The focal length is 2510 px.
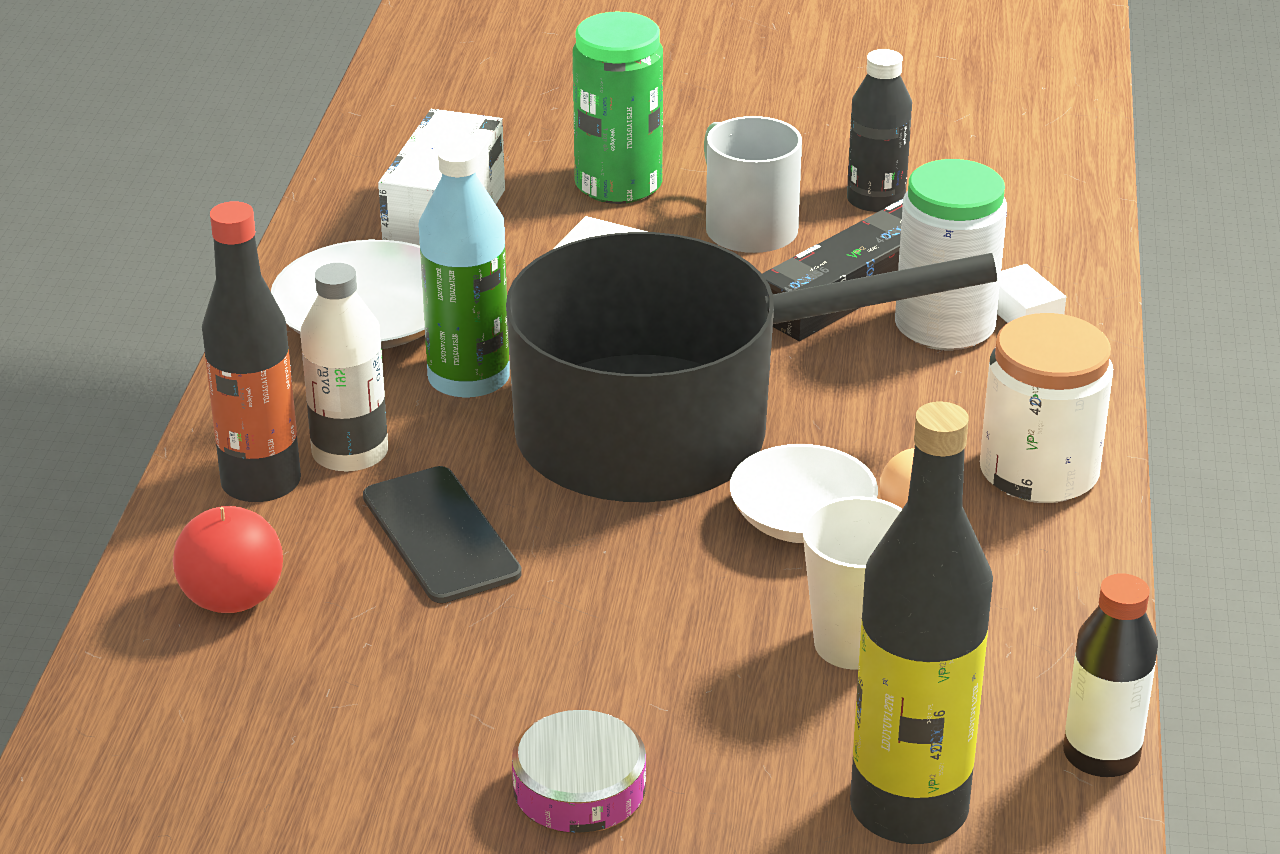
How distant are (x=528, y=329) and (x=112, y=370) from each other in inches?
62.57

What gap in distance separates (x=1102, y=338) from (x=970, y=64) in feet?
2.196

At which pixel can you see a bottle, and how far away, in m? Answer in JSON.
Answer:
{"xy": [922, 649], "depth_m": 1.479}

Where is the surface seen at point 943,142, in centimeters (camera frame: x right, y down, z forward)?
(27.9, -26.1, 230.4)

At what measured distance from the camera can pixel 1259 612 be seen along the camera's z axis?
9.768 ft

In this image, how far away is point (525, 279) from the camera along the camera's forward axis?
1.910 m

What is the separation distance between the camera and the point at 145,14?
4.275 m

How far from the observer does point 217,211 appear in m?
1.751

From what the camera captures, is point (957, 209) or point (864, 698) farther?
point (957, 209)

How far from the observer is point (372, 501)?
6.060 feet

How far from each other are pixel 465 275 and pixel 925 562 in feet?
1.878

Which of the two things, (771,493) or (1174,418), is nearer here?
(771,493)

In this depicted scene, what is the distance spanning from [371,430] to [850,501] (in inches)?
15.37

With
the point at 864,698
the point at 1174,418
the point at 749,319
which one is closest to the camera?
the point at 864,698

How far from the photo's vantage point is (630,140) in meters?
2.173

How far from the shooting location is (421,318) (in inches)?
80.93

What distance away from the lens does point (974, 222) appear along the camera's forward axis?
6.411ft

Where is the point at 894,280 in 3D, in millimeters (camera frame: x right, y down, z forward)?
(189, -109, 1867)
